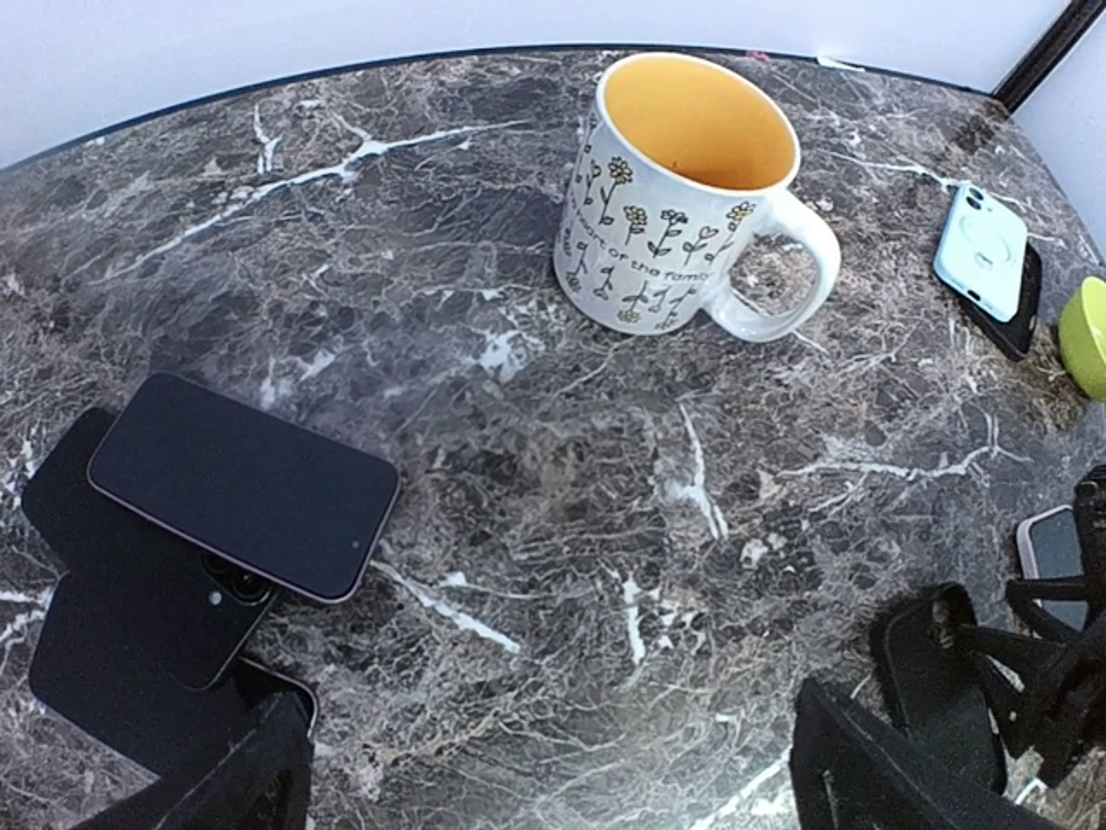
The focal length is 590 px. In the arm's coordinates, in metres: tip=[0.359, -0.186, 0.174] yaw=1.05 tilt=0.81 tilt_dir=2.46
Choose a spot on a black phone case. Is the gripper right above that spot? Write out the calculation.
Black phone case: at (147, 574)
Where the gripper would land: (488, 680)
Gap right in the image ≈ -0.156 m
Gap up in the image ≈ 0.034 m
Image right, in the arm's axes = (cos(yaw), sin(yaw)) = (cos(1.05), sin(1.05)) = (0.498, 0.867)
Image up, in the arm's axes = (-sin(yaw), cos(yaw)) = (-0.867, 0.498)
Move = gap right × image right + gap up × image up = -0.156 × (0.498, 0.867) + 0.034 × (-0.867, 0.498) = (-0.107, -0.118) m
Target = tip + move = (0.359, -0.186) + (-0.107, -0.118) = (0.252, -0.304) m
Length of the move = √((-0.107)² + (-0.118)²) = 0.159 m
Lined up (within 0.02 m)? 0.159 ≥ 0.02, so no
